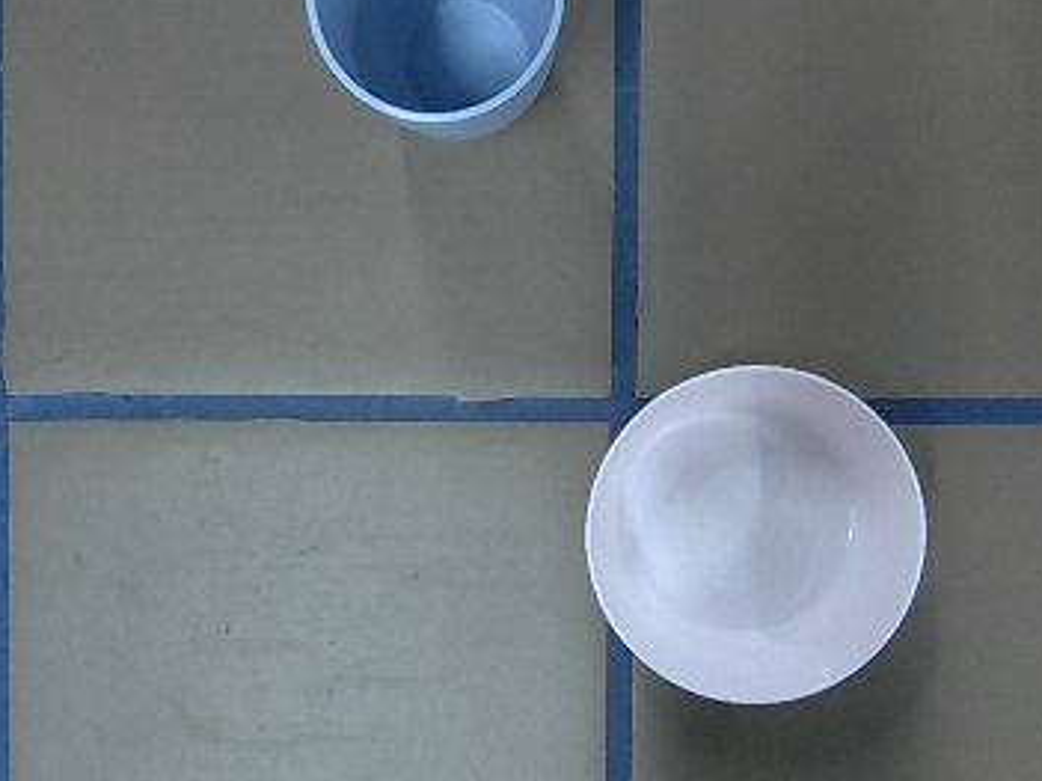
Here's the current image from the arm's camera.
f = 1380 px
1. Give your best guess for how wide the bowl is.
0.121 m
